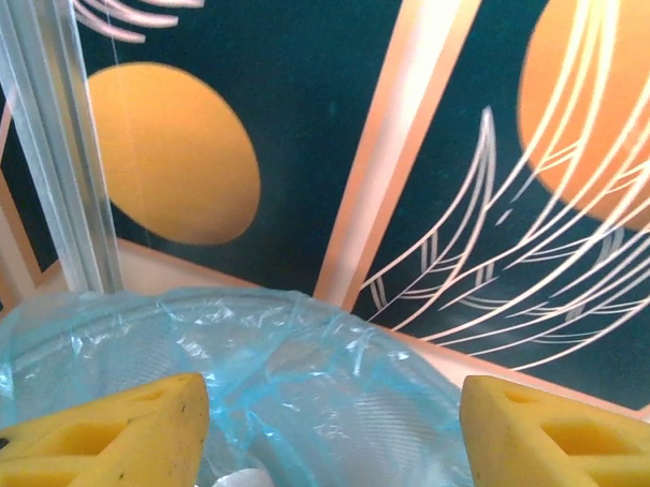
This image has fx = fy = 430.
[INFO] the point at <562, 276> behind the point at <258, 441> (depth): 3.1 in
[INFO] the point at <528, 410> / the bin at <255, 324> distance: 6.7 in
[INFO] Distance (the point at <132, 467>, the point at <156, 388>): 0.9 in
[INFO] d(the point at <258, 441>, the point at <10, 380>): 5.6 in
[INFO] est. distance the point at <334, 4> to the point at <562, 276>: 10.5 in
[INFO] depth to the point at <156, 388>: 3.3 in
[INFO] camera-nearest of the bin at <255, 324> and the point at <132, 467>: the point at <132, 467>
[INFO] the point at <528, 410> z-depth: 2.9 in
